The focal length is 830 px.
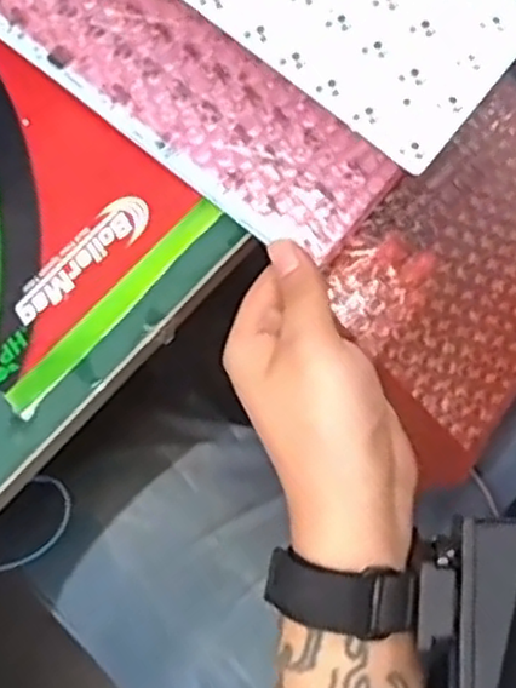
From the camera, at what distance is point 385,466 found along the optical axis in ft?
1.14

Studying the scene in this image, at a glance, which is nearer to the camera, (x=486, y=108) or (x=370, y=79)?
(x=370, y=79)

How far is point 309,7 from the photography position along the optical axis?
1.071ft

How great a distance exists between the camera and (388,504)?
0.35 m

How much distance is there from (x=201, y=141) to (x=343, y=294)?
0.10 m

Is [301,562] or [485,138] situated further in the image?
[485,138]

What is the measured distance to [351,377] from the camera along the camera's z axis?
13.42 inches

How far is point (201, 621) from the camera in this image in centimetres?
51.7

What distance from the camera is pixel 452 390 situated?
1.287 feet

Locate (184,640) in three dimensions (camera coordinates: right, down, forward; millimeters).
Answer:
(-41, 170, 523)

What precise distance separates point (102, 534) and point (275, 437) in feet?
0.77

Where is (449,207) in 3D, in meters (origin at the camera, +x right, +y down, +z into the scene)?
(0.092, -0.065, 0.390)

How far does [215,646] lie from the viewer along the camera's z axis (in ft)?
1.68

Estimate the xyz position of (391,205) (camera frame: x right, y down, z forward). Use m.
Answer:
(0.064, -0.066, 0.389)

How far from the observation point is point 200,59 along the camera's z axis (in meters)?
0.40

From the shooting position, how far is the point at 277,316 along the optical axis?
1.219 feet

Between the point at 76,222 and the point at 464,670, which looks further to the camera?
the point at 76,222

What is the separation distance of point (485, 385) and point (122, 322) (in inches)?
6.84

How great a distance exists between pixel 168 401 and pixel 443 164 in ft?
0.99

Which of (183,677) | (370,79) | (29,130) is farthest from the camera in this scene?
(183,677)

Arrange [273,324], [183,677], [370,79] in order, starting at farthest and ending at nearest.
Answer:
[183,677]
[273,324]
[370,79]

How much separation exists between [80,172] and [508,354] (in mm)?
227

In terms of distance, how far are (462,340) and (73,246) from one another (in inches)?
7.51
